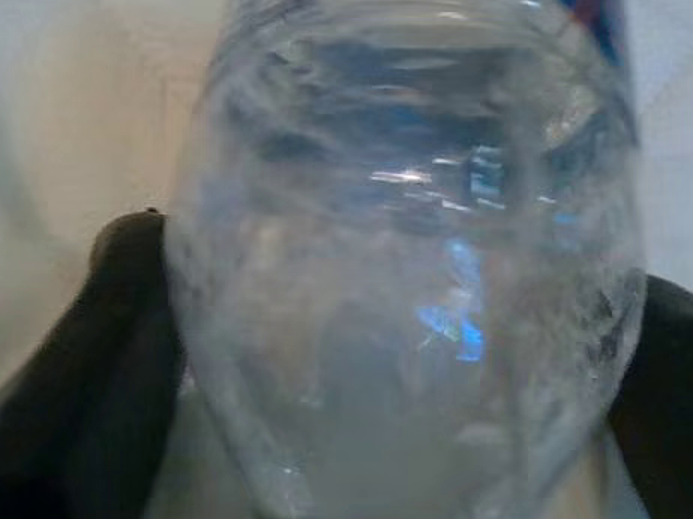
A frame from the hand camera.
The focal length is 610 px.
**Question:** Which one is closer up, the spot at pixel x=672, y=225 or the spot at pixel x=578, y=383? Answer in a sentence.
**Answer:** The spot at pixel x=672, y=225 and the spot at pixel x=578, y=383 differ in depth, and the closer of them is the spot at pixel x=578, y=383.

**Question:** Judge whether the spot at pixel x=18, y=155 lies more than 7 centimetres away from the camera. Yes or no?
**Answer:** yes

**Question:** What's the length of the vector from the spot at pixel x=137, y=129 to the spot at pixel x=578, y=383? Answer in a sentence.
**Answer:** The estimated distance from the spot at pixel x=578, y=383 to the spot at pixel x=137, y=129 is 8.5 centimetres.

